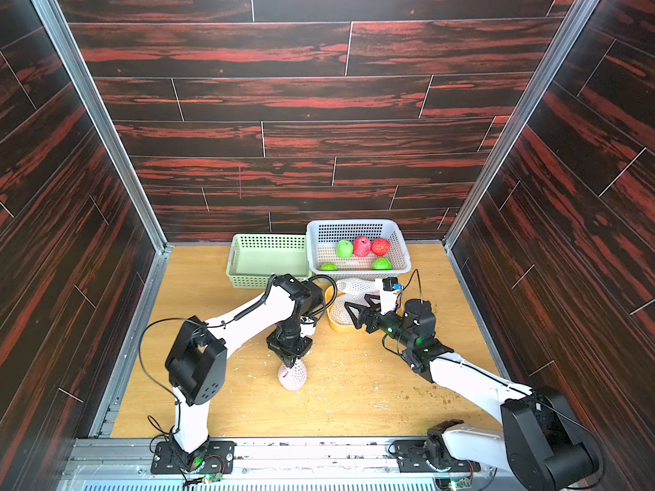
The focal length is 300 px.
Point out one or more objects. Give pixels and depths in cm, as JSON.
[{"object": "red apple", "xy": [380, 247], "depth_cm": 112.4}, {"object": "green apple in net", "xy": [345, 249], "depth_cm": 112.9}, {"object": "pink apple in net front", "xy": [362, 246], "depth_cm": 112.1}]
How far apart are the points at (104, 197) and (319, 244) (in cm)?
74.7
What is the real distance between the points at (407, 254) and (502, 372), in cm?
47.0
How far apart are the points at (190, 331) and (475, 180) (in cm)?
105.3
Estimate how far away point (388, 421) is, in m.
0.810
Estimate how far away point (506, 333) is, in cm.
93.8
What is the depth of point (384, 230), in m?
1.174
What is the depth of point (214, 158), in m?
0.961
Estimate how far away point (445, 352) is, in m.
0.634
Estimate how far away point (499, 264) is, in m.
0.966
